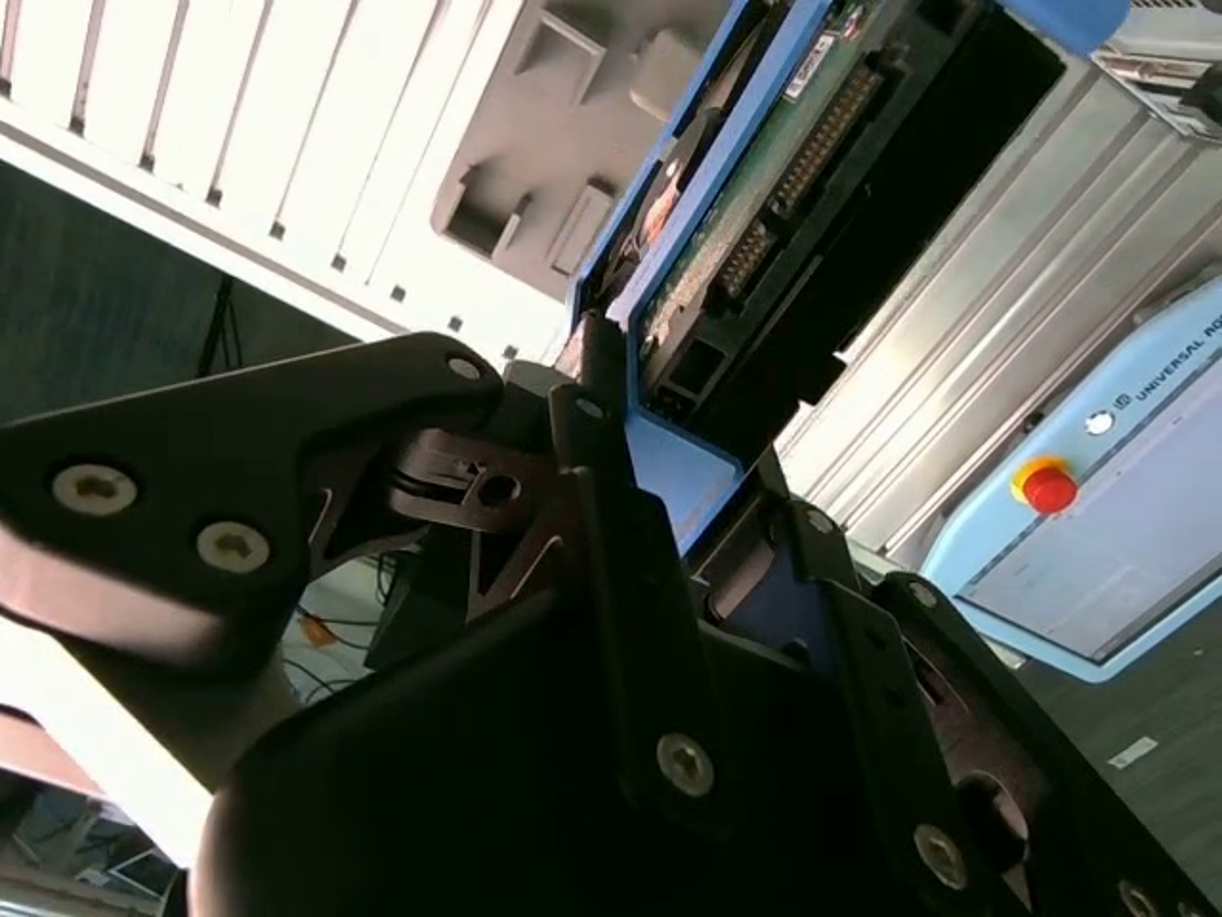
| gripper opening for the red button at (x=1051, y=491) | 2.9 centimetres |
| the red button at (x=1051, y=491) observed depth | 46.9 centimetres |
